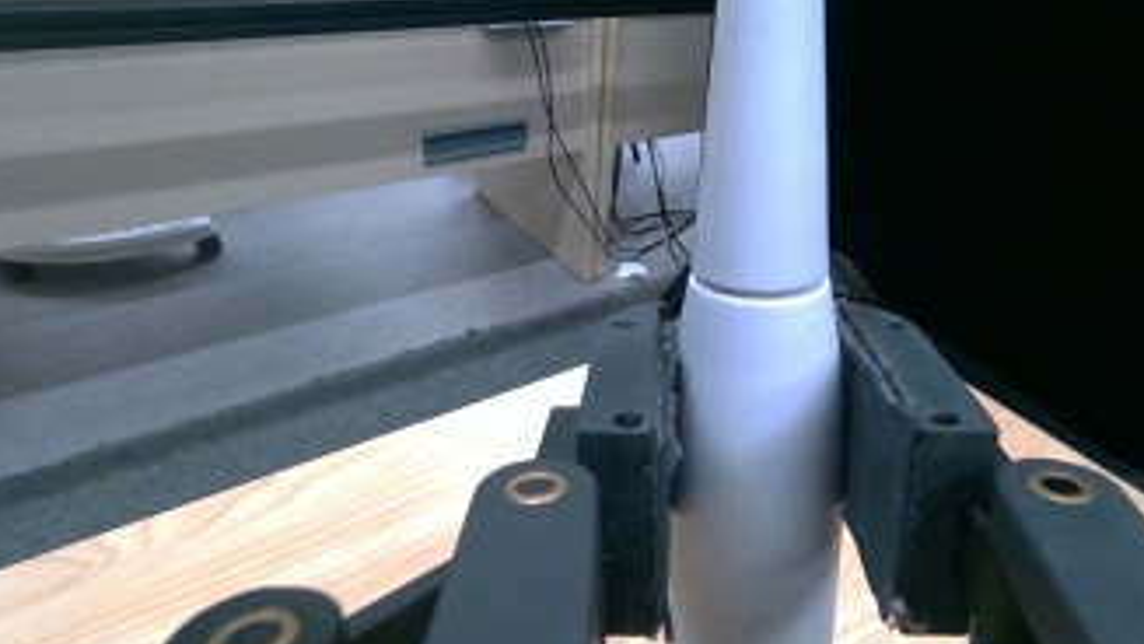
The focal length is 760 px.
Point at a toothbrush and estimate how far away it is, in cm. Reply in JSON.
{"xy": [764, 432], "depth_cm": 9.2}
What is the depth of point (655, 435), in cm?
7.5
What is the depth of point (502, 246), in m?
1.840
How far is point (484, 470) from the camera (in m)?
0.431
